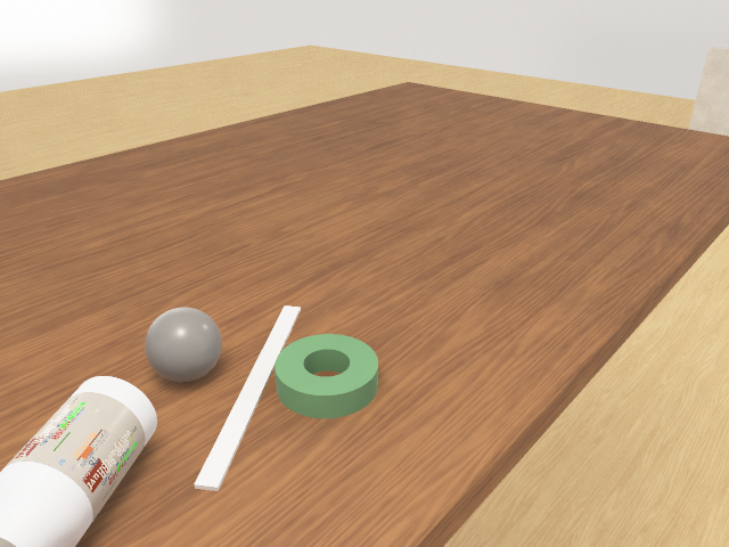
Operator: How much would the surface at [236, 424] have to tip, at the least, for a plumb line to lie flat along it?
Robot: 90°
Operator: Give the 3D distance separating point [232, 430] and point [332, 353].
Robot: 90 millimeters
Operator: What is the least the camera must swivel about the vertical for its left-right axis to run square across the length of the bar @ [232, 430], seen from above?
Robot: 8°
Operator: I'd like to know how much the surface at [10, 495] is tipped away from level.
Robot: 29°
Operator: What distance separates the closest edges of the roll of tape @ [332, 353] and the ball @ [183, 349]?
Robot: 39 millimeters
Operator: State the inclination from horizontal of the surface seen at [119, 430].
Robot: 55°
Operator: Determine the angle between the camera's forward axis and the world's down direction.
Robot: 62°
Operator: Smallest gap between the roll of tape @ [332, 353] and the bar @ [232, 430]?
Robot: 6 millimeters
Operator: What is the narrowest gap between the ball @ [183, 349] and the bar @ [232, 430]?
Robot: 24 millimeters
